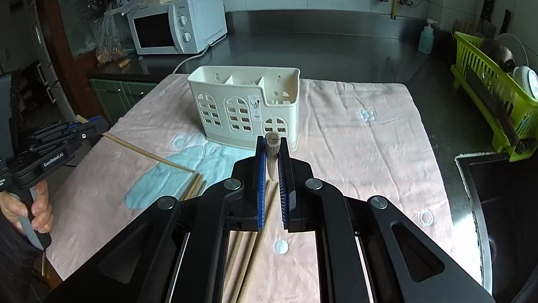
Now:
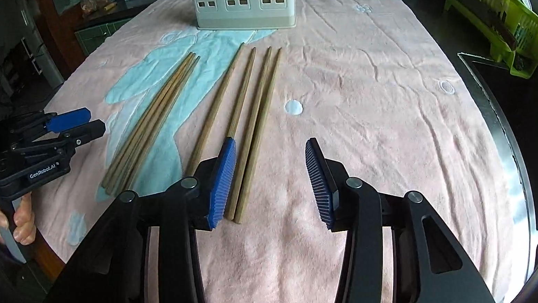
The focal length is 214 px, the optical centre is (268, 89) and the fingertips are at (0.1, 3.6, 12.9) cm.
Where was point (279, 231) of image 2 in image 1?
out of view
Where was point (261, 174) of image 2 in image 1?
[251, 296]
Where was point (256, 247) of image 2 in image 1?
out of view
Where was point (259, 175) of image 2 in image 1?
[249, 296]
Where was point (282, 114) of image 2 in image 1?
[271, 252]
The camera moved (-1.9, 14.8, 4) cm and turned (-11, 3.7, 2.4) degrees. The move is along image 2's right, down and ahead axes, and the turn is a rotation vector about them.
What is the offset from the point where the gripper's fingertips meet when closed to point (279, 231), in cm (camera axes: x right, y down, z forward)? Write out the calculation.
In image 1: out of view, so can't triangulate
Depth ~ 13.9 cm
Right of the camera ~ 0.8 cm
Down from the camera ~ 11.0 cm
Offset = (right, down, depth) - fingertips = (0.8, 11.0, 13.9) - (0.1, 3.6, 12.9) = (0.7, 7.4, 1.0) cm
Between the fingers? no
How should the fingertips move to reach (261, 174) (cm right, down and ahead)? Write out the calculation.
In image 1: (251, 296)
Lens distortion: too large to triangulate
Depth ~ 17.9 cm
Right of the camera ~ -0.6 cm
Down from the camera ~ 7.5 cm
Offset = (right, down, depth) - fingertips = (-0.6, 7.5, 17.9) - (0.1, 3.6, 12.9) = (-0.7, 3.9, 5.0) cm
Between the fingers? no
